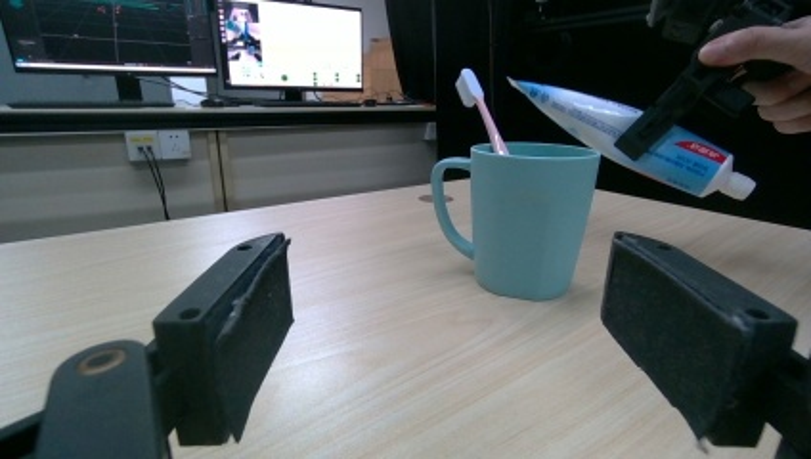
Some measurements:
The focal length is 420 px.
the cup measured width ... 10.9 centimeters
